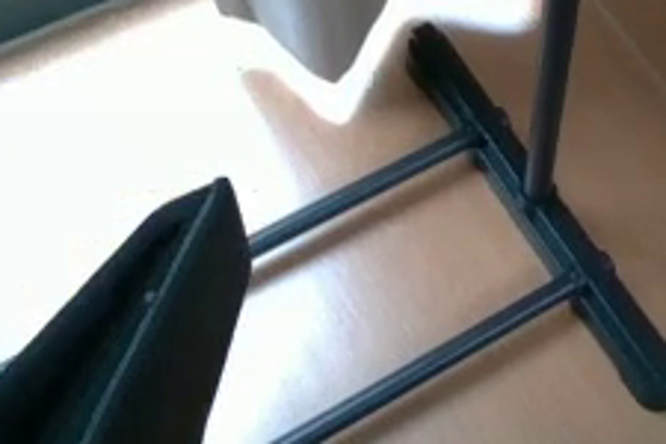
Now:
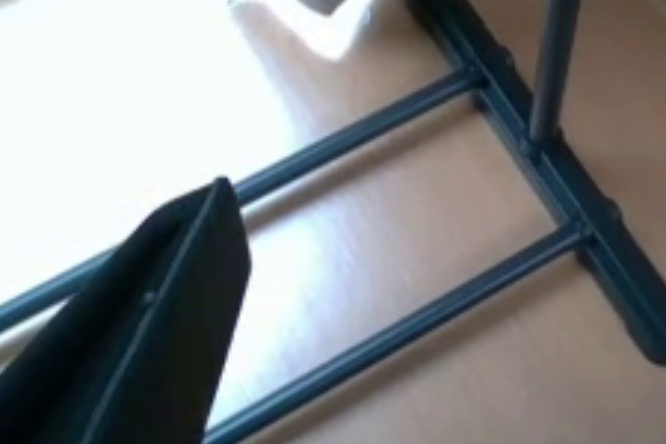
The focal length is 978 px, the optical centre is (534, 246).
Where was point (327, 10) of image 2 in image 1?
[332, 77]
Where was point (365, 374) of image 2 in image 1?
[367, 421]
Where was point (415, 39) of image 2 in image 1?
[417, 104]
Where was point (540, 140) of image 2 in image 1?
[535, 195]
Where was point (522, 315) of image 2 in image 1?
[519, 363]
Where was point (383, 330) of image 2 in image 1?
[384, 378]
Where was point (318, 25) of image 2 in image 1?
[324, 91]
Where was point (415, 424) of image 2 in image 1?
out of view
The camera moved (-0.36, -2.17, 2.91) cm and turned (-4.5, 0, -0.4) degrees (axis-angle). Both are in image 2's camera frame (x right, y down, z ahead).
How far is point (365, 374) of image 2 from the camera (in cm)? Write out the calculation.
Same point in image 1: (367, 421)
Lens distortion: small
With the camera's turn undone = (367, 421) rotated by (4.5, 0, 0.4) degrees = (368, 342)
Parallax in y = 342 - 374 = -32 px
Pixels from centre = 342 - 246 = 96 px
Depth = (focal length · move down - pixels from centre · move ahead) / parallax = (978 · (-2.17) - 96 · 2.91) / (-32) = (-2122.26 - 279.36) / (-32) = -2401.62 / (-32) = 75.1 cm
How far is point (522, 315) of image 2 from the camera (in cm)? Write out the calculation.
Same point in image 1: (519, 363)
Lens distortion: small
With the camera's turn undone = (519, 363) rotated by (4.5, 0, 0.4) degrees = (519, 286)
Parallax in y = 286 - 315 = -29 px
Pixels from centre = 286 - 246 = 40 px
Depth = (focal length · move down - pixels from centre · move ahead) / parallax = (978 · (-2.17) - 40 · 2.91) / (-29) = (-2122.26 - 116.4) / (-29) = -2238.66 / (-29) = 77.2 cm
